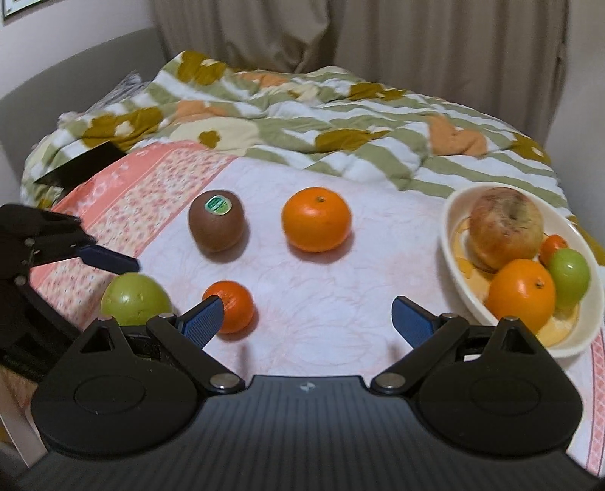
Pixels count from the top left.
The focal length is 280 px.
Tell me if the point at x=334, y=31 is beyond 0.5 m from the camera.
=> Yes.
Tell me if the point at x=123, y=155 is beyond 1 m from the camera.
=> No.
Tell me if the point at x=186, y=317 is beyond 0.041 m from the camera.
=> Yes.
Tell me if the point at x=405, y=319 is beyond 0.17 m from the camera.
=> No.
Tell me if the point at x=528, y=87 is beyond 1.7 m from the camera.
=> No.
Tell me if the point at x=288, y=282 is beyond 0.3 m from the camera.
=> No.
Please report the distance between the lens and the point at x=454, y=289. In meters, please.
=> 0.211 m.
Next, the distance between the point at x=528, y=87 and the point at x=288, y=282. In meters, please.
=> 1.450 m.
